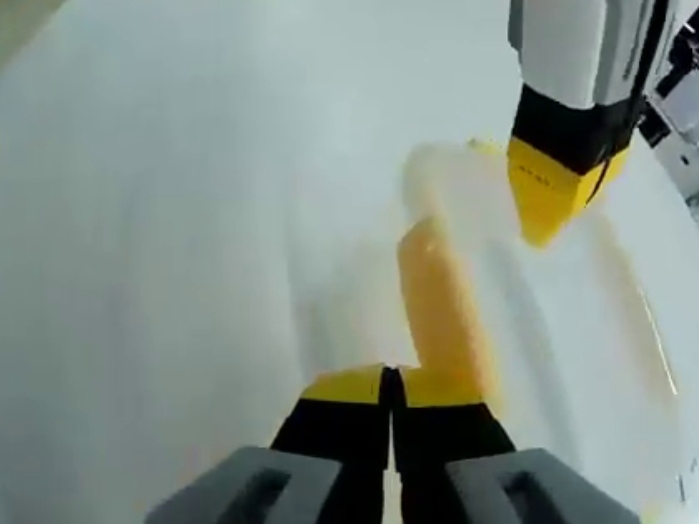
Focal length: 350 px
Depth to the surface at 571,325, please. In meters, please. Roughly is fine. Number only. 0.23
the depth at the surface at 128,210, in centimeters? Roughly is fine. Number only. 16
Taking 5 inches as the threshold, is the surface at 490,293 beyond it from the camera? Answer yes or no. yes
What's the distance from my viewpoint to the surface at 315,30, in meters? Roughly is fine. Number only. 0.30
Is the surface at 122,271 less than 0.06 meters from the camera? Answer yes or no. no
